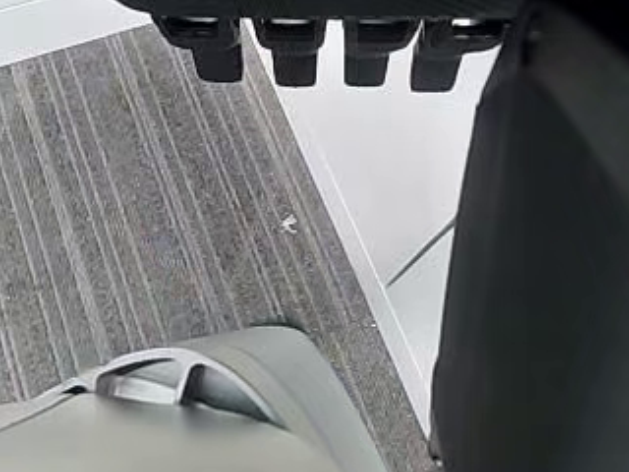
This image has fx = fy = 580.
For the spot at (56, 467) and the spot at (79, 2), whose distance to the camera is larger? Tell me briefly.
The spot at (79, 2).
Please verify whether the lens is less than 50 centimetres from the spot at (221, 193). Answer yes or no.
No
Tell me whether the spot at (282, 63) is closer to the camera than the spot at (378, 8). Answer yes or no.
No
depth of the spot at (128, 449)
[cm] Tell me briefly.
About 12.7 centimetres.
Tell me the distance from the viewpoint to the spot at (63, 372). [cm] Tell me briefly.
61.1 centimetres, roughly.
Now find how far the spot at (282, 63) is from the spot at (79, 2). [cm] Tell me briefly.
approx 61.7 centimetres
